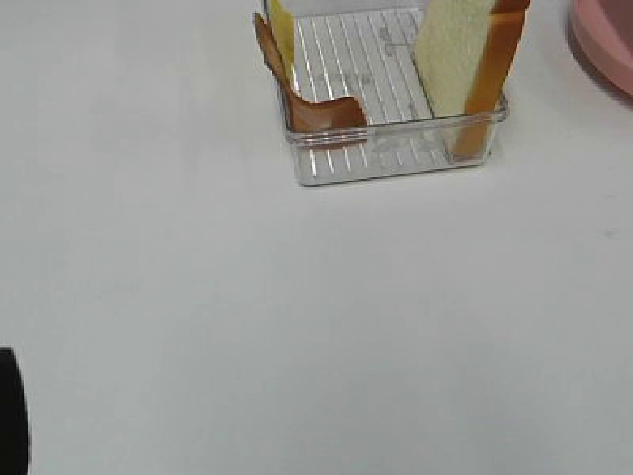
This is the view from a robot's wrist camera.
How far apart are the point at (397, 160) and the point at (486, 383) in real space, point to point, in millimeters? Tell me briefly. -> Measured in 3D, the distance from the point at (397, 160) to the point at (486, 383) is 149 mm.
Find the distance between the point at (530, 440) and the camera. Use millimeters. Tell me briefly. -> The distance between the lens and the point at (530, 440) is 377 mm.
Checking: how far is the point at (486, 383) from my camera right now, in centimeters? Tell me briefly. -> The camera sees the point at (486, 383) at a depth of 39.6 cm.
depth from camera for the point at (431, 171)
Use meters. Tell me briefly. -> The point at (431, 171) lies at roughly 0.486 m from the camera.
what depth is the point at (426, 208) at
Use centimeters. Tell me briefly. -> The point at (426, 208) has a depth from the camera of 46.8 cm.
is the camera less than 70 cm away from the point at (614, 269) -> yes
